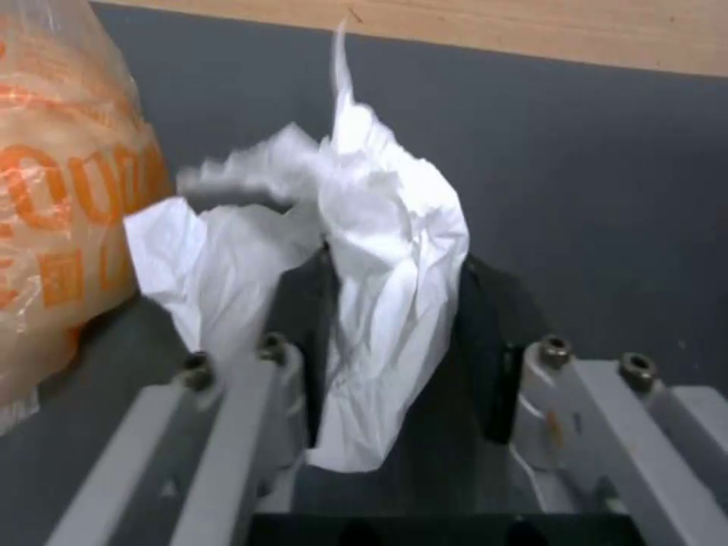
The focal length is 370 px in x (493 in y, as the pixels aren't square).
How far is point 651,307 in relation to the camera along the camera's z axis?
13.2cm

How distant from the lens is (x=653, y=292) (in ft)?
0.443

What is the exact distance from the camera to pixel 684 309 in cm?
13.3

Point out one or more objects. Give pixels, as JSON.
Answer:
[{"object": "crumpled white tissue", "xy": [365, 249]}]

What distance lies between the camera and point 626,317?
12.9 cm

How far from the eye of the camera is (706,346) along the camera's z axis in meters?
0.128

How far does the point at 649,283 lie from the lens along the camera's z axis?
5.36 inches

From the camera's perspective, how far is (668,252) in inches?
5.68
